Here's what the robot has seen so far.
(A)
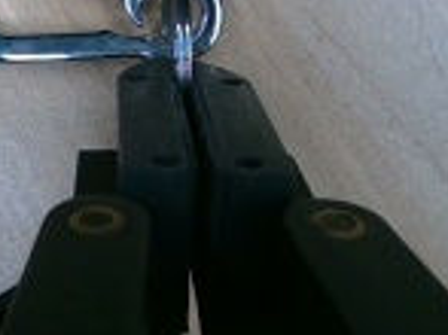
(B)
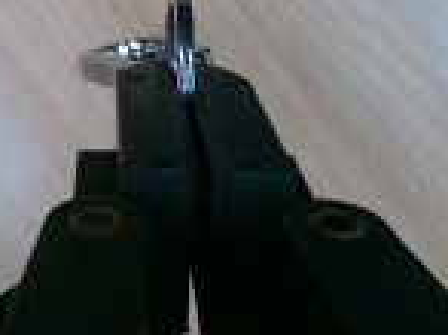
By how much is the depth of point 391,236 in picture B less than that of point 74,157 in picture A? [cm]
4.5 cm
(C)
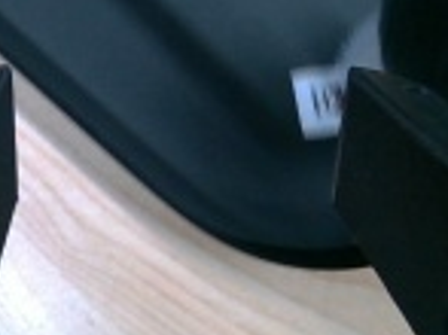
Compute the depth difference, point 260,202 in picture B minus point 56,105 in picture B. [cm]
around -16.1 cm
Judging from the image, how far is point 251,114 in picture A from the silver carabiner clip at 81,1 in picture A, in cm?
around 4.5 cm
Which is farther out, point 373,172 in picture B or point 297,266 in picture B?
point 373,172 in picture B
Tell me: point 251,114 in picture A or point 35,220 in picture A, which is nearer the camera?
point 251,114 in picture A
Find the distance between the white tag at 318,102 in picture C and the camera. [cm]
around 25.4 cm
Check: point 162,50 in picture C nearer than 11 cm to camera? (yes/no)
no
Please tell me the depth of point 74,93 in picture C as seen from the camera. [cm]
around 24.4 cm
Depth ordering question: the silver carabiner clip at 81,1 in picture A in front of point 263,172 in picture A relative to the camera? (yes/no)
no
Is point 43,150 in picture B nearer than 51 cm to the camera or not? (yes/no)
yes
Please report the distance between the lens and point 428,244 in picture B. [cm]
around 27.8 cm
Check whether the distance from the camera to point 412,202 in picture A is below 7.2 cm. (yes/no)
no
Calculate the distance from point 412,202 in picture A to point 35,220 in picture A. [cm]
around 7.1 cm
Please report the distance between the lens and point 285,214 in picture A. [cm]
around 7.7 cm
